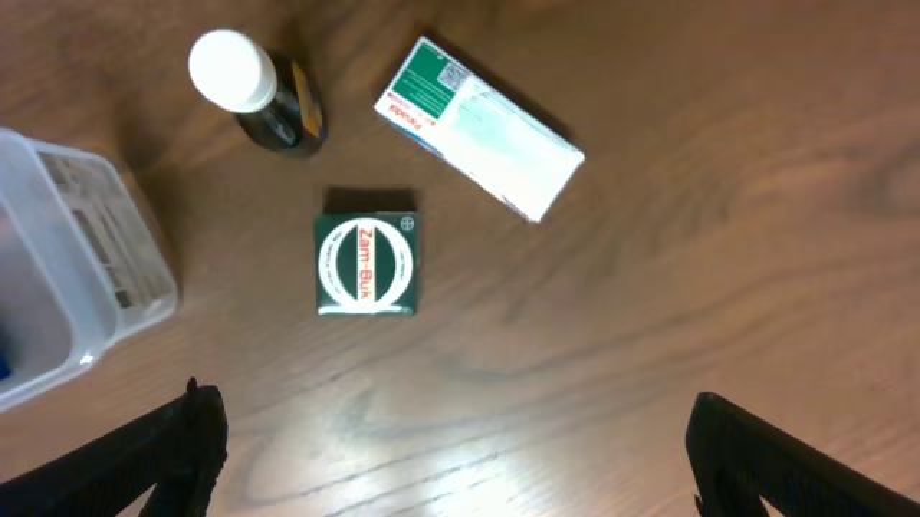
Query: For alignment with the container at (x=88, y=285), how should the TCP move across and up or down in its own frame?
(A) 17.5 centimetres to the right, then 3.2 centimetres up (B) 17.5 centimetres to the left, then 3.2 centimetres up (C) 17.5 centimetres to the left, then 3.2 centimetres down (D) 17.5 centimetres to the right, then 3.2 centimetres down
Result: (C) 17.5 centimetres to the left, then 3.2 centimetres down
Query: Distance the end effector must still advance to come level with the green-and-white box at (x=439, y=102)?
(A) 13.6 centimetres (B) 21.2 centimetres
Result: (B) 21.2 centimetres
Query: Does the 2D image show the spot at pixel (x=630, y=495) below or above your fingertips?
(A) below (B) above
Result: (A) below
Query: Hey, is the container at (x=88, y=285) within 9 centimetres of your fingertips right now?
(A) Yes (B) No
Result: (B) No
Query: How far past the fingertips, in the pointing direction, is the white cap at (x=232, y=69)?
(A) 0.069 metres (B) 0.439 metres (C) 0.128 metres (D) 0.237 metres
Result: (C) 0.128 metres
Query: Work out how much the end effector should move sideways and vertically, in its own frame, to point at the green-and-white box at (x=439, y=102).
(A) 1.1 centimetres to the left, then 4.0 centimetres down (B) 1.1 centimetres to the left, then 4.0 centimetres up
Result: (B) 1.1 centimetres to the left, then 4.0 centimetres up
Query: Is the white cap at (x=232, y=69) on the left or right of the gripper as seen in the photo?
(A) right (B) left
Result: (B) left
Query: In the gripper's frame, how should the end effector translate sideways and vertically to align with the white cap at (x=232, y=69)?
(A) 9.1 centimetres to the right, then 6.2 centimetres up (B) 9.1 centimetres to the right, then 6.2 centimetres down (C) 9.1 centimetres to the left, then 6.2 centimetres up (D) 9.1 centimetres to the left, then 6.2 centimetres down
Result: (C) 9.1 centimetres to the left, then 6.2 centimetres up
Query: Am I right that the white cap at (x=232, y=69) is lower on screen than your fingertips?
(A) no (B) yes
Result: (A) no
